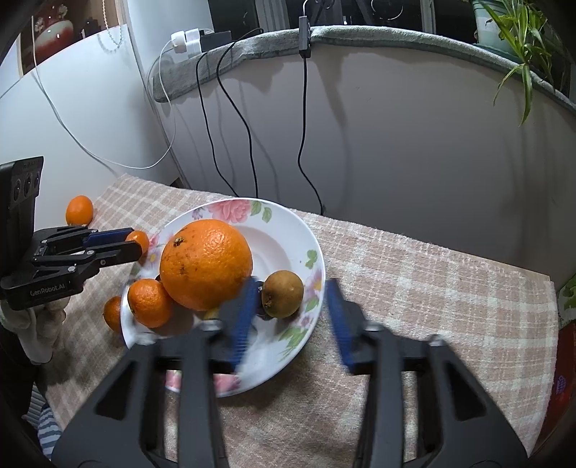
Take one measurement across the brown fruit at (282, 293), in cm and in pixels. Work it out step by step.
Actual span ≈ 3.0 cm
Edges: (279, 318), (285, 270)
Span in pixels = √((285 − 279)² + (318 − 270)²) = 48 px
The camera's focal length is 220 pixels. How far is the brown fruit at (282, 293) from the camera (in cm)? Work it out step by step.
Distance = focal length × actual span / span in pixels = 220 × 3.0 / 48 = 13.8 cm
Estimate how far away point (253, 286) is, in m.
0.11
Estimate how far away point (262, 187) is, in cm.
50.4
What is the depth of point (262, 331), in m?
0.14
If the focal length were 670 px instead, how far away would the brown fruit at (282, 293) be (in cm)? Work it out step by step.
Distance = focal length × actual span / span in pixels = 670 × 3.0 / 48 = 41.9 cm
